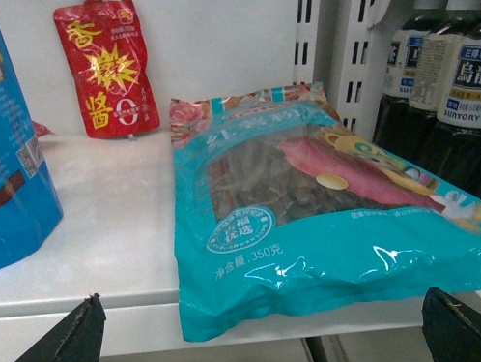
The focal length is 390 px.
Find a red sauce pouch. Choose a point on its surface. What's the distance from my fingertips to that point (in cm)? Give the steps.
Where the fingertips would meet: at (260, 316), depth: about 10.0 cm
Red sauce pouch: at (99, 33), depth: about 44.1 cm
Ahead = object depth - fingertip depth = 44.1 - 10.0 = 34.1 cm
Right of the fingertips: about -15.3 cm
Down from the fingertips: about -24.5 cm
Distance = sqrt(ahead^2 + right^2 + down^2) = sqrt(34.1^2 + (-15.3)^2 + (-24.5)^2) = 44.7 cm
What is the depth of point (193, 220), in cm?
26.3
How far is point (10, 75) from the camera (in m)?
0.273
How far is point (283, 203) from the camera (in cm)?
24.3
